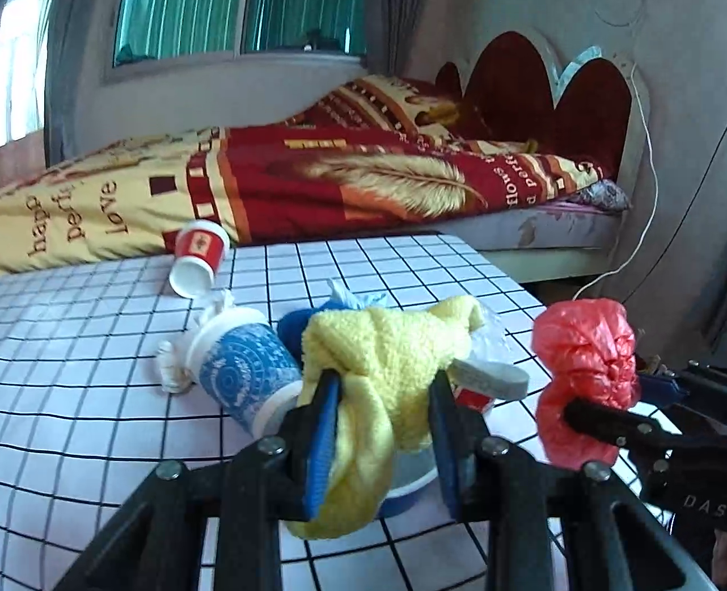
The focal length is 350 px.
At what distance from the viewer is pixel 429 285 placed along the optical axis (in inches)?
16.08

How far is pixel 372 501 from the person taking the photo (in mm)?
91

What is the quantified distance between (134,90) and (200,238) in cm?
180.3

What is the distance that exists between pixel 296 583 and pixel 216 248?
34.5 centimetres

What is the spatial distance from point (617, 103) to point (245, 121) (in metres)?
1.734

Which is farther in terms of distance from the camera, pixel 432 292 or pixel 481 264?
pixel 481 264

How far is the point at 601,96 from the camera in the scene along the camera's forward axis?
30.55 inches

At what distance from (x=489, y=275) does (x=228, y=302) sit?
13.02 inches

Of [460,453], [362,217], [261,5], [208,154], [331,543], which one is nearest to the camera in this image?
[460,453]

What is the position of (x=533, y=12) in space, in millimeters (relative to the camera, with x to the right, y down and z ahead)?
(712, -1225, 976)

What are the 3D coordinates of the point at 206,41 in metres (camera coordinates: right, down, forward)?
(-0.902, -1.405, 1.400)

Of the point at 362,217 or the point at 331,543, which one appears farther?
the point at 362,217

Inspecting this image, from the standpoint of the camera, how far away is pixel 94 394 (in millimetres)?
220

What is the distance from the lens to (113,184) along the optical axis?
43.7cm

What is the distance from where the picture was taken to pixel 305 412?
9.2 centimetres

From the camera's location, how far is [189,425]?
0.216m

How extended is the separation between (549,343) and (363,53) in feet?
6.980

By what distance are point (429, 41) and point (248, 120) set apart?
1.169m

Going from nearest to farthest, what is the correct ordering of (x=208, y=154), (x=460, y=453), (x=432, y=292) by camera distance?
1. (x=460, y=453)
2. (x=432, y=292)
3. (x=208, y=154)

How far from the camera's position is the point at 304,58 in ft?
5.220

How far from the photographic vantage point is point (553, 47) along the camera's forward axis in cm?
94.6

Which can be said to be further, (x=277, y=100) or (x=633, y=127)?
(x=277, y=100)

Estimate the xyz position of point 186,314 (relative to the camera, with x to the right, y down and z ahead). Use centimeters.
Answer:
(-19.0, 2.0, 33.5)
